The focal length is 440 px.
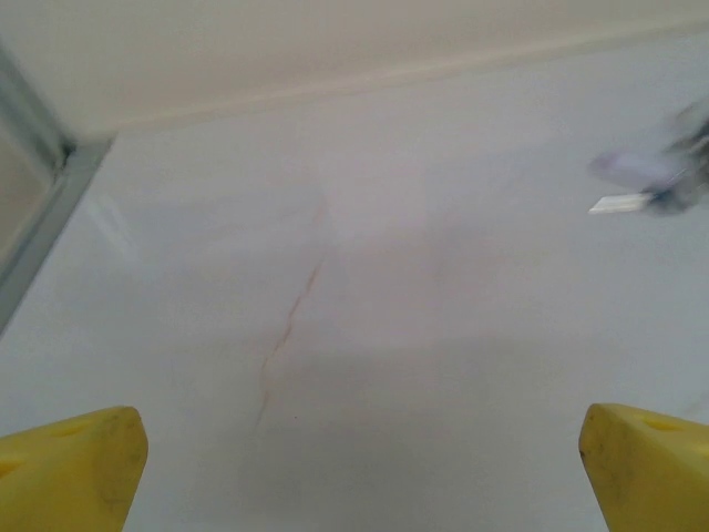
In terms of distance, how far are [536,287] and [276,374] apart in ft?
0.482

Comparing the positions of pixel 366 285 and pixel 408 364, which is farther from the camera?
pixel 366 285

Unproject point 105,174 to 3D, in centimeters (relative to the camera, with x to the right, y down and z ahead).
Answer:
(-22.6, -8.2, 39.1)

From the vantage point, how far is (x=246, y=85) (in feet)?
1.475

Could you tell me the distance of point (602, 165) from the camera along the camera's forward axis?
0.954 ft

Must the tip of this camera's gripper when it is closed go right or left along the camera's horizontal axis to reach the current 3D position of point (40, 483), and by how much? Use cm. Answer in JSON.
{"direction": "left", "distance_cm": 5.0}

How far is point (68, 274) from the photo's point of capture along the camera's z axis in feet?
1.009

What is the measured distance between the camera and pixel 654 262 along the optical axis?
0.234m

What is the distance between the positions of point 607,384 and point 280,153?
285 mm

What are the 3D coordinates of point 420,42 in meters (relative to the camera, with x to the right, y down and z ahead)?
(0.064, -0.217, 0.423)

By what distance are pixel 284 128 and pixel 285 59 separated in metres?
0.091

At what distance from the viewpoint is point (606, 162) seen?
293mm

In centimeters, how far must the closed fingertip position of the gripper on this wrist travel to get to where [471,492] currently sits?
11.1

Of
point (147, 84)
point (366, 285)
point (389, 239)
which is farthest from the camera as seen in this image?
point (147, 84)

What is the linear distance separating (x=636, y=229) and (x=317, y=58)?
32.7 centimetres

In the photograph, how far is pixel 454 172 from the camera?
31.1 centimetres

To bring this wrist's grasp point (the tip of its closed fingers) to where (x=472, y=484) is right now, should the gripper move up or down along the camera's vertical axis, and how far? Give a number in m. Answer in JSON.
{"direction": "down", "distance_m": 0.055}

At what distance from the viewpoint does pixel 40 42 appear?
40.8 cm

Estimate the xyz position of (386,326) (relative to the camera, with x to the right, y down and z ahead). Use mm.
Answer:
(17, 33, 236)

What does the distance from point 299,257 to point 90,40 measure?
32.5 cm

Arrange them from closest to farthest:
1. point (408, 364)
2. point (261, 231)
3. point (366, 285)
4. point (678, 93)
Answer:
point (408, 364)
point (366, 285)
point (261, 231)
point (678, 93)

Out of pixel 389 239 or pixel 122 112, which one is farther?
pixel 122 112

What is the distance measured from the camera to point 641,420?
0.261 feet

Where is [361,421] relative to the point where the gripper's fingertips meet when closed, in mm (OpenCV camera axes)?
(1, 38, 110)

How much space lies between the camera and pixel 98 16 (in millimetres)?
393

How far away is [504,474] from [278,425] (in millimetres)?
103
